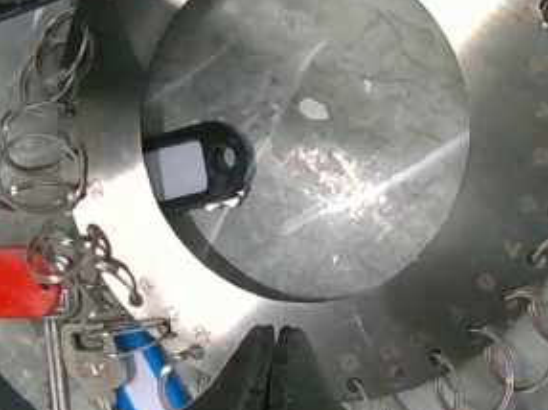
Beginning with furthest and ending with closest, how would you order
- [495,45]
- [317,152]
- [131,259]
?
1. [131,259]
2. [317,152]
3. [495,45]

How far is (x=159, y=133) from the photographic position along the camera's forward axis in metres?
0.210

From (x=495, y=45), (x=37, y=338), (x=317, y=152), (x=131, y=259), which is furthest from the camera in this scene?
(x=37, y=338)

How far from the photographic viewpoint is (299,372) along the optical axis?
11.5 cm

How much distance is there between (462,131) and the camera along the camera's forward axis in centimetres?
17.6

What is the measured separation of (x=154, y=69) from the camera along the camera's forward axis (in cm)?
20.8

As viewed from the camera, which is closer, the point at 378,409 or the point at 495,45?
the point at 495,45

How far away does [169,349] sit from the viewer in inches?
8.47

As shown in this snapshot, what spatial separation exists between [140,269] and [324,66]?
0.076 meters

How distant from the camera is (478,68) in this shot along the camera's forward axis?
0.172m

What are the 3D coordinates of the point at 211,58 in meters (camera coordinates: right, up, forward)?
(-0.016, 0.038, 0.201)

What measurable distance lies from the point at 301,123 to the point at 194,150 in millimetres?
31

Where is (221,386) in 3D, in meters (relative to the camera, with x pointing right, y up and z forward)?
(-0.008, -0.026, 0.109)

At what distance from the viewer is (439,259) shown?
0.586 ft

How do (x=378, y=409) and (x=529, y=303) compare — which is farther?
(x=378, y=409)

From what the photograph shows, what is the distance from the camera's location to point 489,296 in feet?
0.574

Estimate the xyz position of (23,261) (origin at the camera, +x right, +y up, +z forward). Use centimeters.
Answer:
(-7.4, -1.7, 22.5)

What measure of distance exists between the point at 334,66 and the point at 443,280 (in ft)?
0.193

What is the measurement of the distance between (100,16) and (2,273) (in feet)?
0.263

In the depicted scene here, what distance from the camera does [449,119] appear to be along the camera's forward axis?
0.177 metres

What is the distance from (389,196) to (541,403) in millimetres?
62

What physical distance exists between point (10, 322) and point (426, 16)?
158 millimetres

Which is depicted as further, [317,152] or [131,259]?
[131,259]
